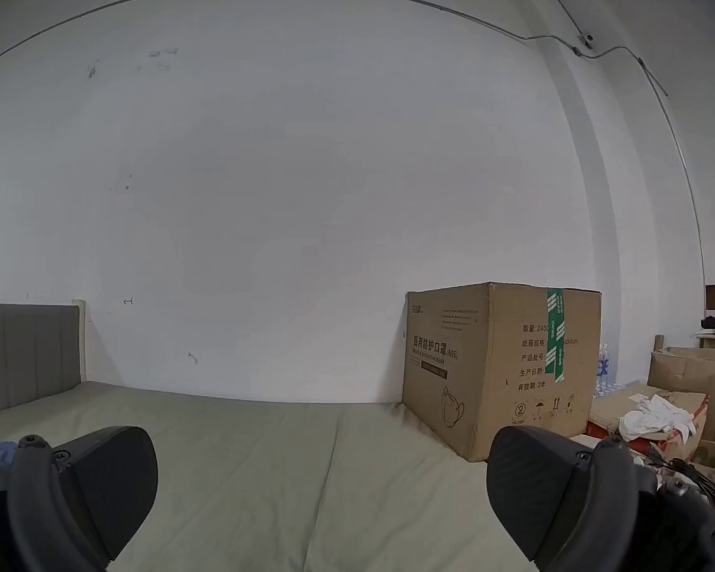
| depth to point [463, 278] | 1.372m |
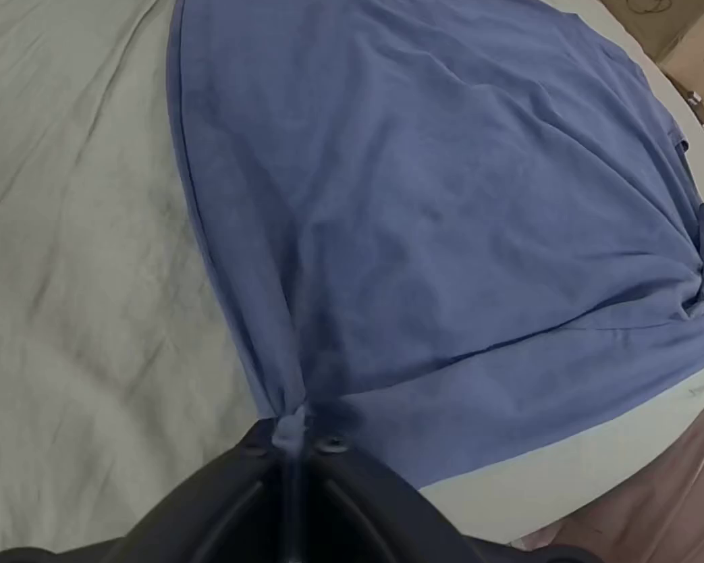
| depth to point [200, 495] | 0.068m |
